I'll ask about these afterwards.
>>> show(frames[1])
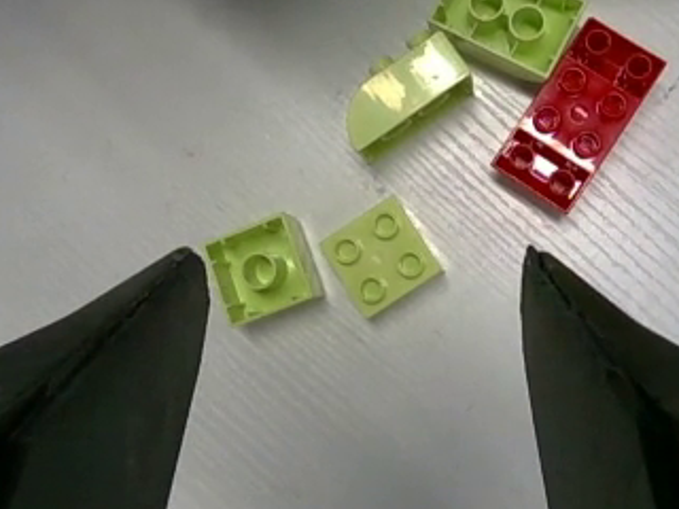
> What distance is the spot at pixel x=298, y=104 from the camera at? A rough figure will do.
About 32 cm from the camera.
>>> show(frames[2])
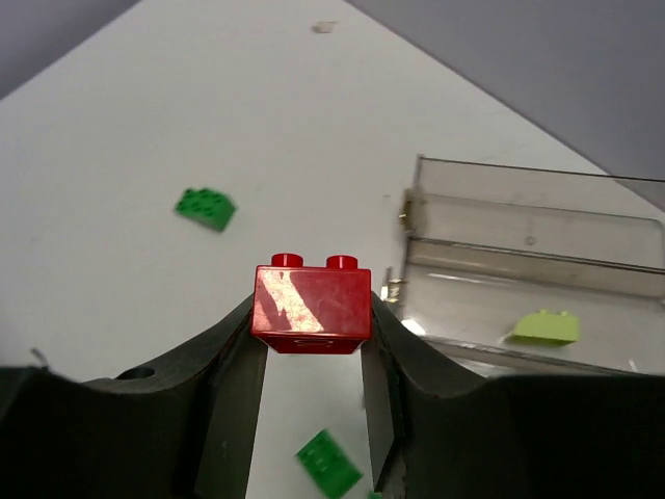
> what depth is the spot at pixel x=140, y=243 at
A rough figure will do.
I'd estimate 45 cm.
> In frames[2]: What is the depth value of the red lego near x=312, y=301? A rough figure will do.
About 11 cm from the camera.
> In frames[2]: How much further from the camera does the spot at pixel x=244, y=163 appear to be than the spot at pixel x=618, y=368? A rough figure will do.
The spot at pixel x=244, y=163 is farther by 14 cm.
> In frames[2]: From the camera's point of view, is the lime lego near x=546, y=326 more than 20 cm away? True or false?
true
